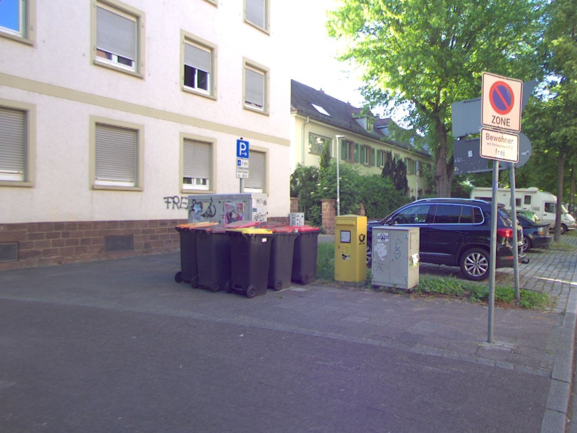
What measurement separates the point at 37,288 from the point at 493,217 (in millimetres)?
8520

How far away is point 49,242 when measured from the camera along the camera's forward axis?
10.4 meters

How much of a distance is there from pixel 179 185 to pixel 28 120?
14.0 ft

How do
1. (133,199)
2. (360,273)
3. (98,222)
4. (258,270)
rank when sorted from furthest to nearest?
(133,199) → (98,222) → (360,273) → (258,270)

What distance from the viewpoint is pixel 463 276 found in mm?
8782

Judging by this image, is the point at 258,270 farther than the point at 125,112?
No

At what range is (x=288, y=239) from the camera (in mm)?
7579

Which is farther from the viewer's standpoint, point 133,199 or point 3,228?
point 133,199

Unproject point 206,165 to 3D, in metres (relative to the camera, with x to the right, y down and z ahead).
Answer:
(-2.63, -1.64, 14.33)

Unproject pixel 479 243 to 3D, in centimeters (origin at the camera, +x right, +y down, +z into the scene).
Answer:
(411, 57, 879)

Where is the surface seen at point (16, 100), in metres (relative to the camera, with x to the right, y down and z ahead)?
(-5.83, -2.42, 9.83)

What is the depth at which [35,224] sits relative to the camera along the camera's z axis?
1015cm

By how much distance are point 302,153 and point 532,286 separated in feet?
60.5

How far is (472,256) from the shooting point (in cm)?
853

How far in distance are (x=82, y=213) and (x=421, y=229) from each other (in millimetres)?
8216

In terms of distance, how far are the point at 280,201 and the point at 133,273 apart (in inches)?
347

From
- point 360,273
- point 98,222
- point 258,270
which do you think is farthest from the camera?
point 98,222

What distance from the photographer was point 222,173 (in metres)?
14.7

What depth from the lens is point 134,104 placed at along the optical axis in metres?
12.0

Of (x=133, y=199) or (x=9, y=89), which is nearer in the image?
(x=9, y=89)

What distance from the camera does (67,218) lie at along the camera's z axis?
423 inches

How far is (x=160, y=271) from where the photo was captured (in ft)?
30.3

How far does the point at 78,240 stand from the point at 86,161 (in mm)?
1858
